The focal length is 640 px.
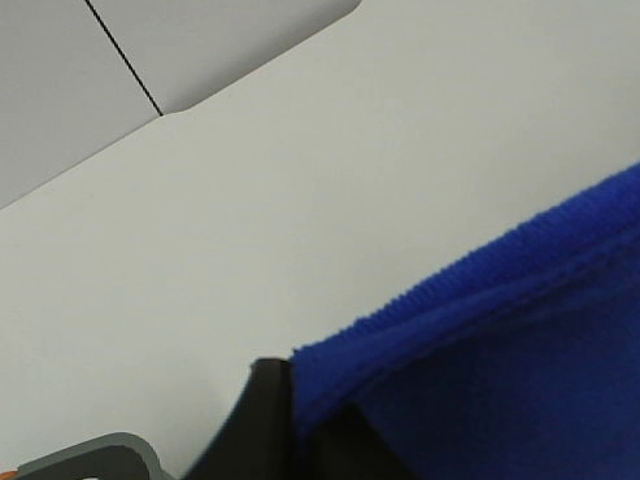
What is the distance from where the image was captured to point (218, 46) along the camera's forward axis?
3.256 ft

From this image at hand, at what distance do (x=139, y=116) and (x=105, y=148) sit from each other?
8.3cm

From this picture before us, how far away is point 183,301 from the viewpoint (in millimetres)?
802

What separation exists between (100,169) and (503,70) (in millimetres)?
622

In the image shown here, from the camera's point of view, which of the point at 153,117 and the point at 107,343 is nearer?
the point at 107,343

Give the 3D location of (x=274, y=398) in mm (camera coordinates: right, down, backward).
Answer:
(-7, 24, -99)

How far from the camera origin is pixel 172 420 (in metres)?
0.709

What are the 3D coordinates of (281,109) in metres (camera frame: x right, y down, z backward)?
(-0.059, -0.199, -0.973)

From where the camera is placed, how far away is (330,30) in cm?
106.0

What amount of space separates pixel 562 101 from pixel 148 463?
0.651 m

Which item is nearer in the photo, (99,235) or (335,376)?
(335,376)

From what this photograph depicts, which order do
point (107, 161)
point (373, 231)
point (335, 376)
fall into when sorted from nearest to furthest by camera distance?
1. point (335, 376)
2. point (373, 231)
3. point (107, 161)

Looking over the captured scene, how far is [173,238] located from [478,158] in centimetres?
41.5

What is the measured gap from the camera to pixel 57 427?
74.7 centimetres

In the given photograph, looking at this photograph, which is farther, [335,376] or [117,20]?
[117,20]

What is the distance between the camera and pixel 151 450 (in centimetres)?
47.0

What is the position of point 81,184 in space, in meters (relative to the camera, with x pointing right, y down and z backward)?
(-0.379, -0.088, -1.002)

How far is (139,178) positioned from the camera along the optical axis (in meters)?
0.970

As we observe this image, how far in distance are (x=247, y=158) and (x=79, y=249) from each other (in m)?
0.275

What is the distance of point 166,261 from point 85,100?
0.292 metres

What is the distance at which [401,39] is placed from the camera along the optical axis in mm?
990

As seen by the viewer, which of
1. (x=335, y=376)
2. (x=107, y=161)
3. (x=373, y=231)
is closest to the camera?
(x=335, y=376)

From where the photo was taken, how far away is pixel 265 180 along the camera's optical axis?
88.9 centimetres
